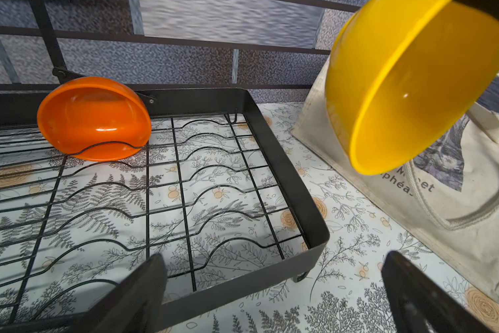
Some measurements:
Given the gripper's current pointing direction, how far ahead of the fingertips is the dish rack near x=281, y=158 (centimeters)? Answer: I'd say 18.9cm.
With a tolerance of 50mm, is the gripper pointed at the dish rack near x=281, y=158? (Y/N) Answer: N.
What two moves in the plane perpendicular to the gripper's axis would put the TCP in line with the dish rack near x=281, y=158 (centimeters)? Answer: The gripper should go 1.3cm right and 7.2cm down.
